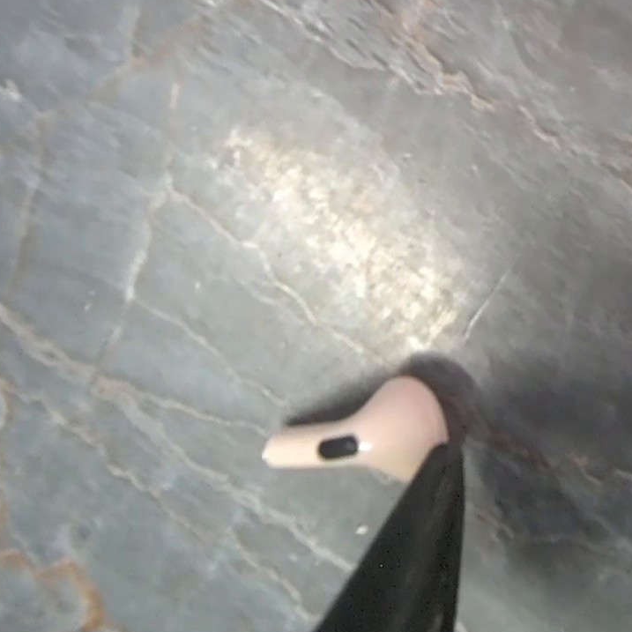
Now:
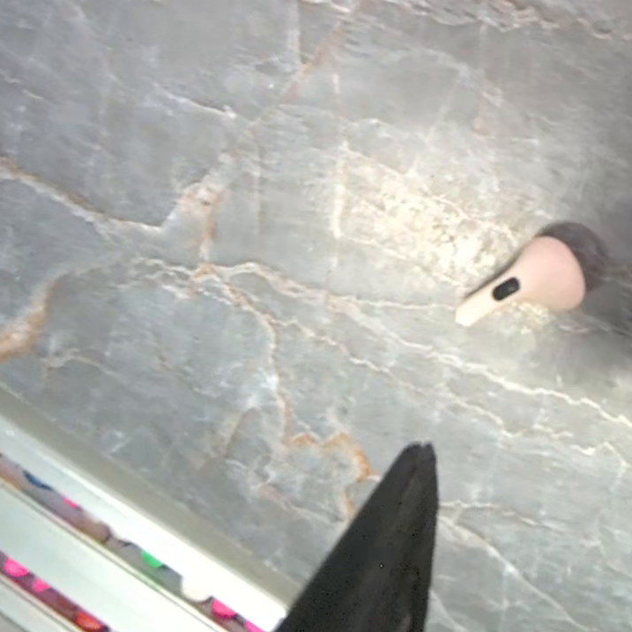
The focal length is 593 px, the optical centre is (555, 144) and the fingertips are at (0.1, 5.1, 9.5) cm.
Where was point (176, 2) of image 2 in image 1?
out of view
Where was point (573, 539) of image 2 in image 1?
out of view
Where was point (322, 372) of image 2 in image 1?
[63, 475]
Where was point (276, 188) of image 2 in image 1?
[56, 211]
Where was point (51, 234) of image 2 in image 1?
out of view
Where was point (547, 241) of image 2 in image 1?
[412, 382]
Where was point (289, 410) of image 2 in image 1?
[4, 515]
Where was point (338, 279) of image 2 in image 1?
[116, 357]
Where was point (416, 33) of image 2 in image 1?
[301, 61]
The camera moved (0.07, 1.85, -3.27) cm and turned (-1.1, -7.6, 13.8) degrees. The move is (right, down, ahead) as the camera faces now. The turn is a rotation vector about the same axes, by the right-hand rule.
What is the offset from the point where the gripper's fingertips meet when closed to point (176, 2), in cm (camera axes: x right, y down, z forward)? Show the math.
Same point in image 1: out of view, so can't triangulate
Estimated depth: about 15.1 cm
Right of the camera: about -9.7 cm
Down from the camera: about -3.4 cm
Offset = (right, down, depth) - fingertips = (-9.7, -3.4, 15.1) - (0.1, 5.1, 9.5) = (-9.8, -8.5, 5.6) cm
Between the fingers? no
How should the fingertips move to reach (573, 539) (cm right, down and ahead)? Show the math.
Same point in image 1: out of view, so can't triangulate
Estimated depth: about 14.7 cm
Right of the camera: about 0.4 cm
Down from the camera: about 9.2 cm
Offset = (right, down, depth) - fingertips = (0.4, 9.2, 14.7) - (0.1, 5.1, 9.5) = (0.3, 4.1, 5.2) cm
Between the fingers? no
